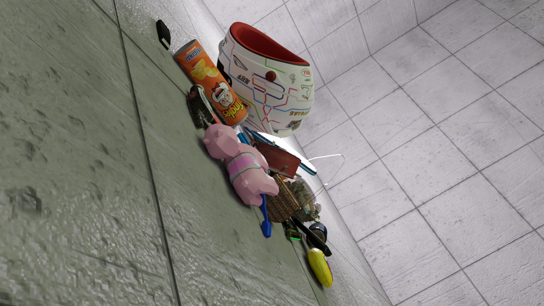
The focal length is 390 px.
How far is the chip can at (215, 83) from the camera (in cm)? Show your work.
Opposite edges: (183, 45), (242, 122)
Real size across the view ≈ 22.4 cm
Size in pixels = √((242 − 183)² + (122 − 45)²) = 97 px
Distance = focal length × real size / size in pixels = 390 × 22.4 / 97 = 90.1 cm
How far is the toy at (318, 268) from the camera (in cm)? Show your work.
Opposite edges: (311, 248), (329, 287)
Real size across the view ≈ 9.8 cm
Size in pixels = √((329 − 311)² + (287 − 248)²) = 43 px
Distance = focal length × real size / size in pixels = 390 × 9.8 / 43 = 88.9 cm
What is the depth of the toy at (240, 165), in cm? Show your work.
Opposite edges: (208, 126), (261, 203)
Real size across the view ≈ 16.5 cm
Size in pixels = √((261 − 208)² + (203 − 126)²) = 93 px
Distance = focal length × real size / size in pixels = 390 × 16.5 / 93 = 69.2 cm
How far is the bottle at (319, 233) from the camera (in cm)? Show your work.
Opposite edges: (313, 223), (313, 246)
Real size across the view ≈ 6.6 cm
Size in pixels = 246 − 223 = 23 px
Distance = focal length × real size / size in pixels = 390 × 6.6 / 23 = 111.9 cm
